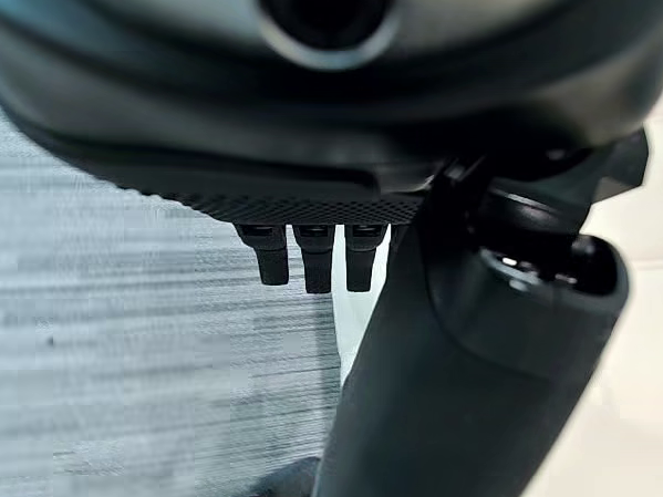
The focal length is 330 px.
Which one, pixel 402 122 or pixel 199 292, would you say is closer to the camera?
pixel 402 122

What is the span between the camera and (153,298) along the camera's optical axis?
638 mm

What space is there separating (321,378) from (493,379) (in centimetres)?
58.9

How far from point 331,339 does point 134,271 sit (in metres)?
0.391

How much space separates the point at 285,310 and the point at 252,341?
80 millimetres

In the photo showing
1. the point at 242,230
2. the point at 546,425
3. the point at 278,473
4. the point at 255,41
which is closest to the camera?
the point at 255,41

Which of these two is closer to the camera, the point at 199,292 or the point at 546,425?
the point at 546,425

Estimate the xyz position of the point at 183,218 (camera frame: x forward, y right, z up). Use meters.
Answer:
(0.698, -0.297, 0.059)

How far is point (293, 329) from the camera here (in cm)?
63.5

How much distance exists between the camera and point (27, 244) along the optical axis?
66.1cm

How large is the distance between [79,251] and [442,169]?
0.775 meters

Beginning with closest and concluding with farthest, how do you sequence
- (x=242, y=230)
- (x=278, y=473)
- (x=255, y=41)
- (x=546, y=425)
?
1. (x=255, y=41)
2. (x=546, y=425)
3. (x=242, y=230)
4. (x=278, y=473)

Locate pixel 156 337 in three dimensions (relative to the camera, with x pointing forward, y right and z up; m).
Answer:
(0.615, -0.310, -0.158)

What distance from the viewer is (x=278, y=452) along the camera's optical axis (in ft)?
1.862

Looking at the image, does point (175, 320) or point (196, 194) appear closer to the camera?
point (196, 194)

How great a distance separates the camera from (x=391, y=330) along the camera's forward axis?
0.240ft

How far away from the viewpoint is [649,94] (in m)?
0.050

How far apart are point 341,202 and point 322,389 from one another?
59.0 centimetres

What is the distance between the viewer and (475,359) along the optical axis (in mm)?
62

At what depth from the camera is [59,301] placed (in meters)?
0.627

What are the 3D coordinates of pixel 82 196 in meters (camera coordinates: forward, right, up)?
(0.701, -0.492, 0.102)

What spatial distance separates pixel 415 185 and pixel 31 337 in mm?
775

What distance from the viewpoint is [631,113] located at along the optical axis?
5.1cm
